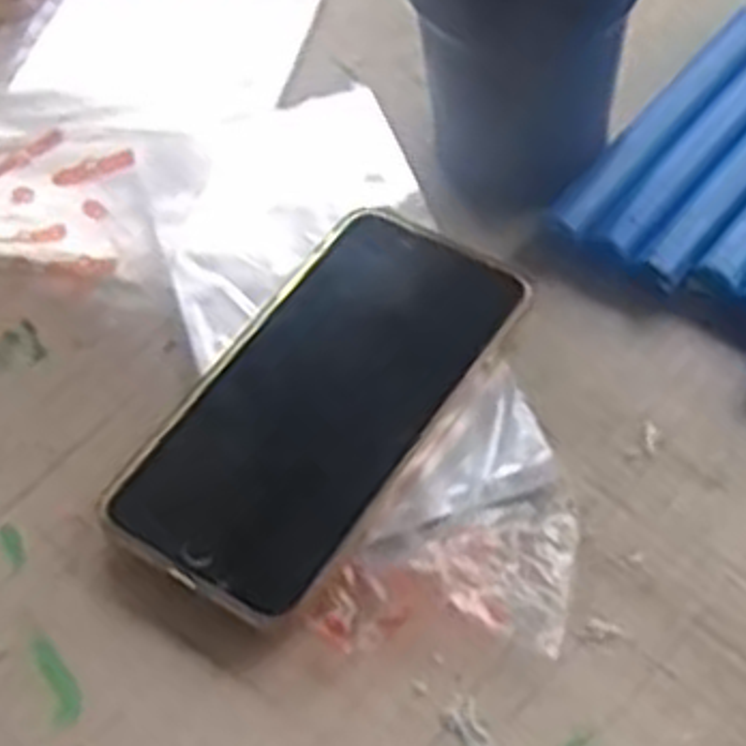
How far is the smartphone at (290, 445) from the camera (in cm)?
48.6
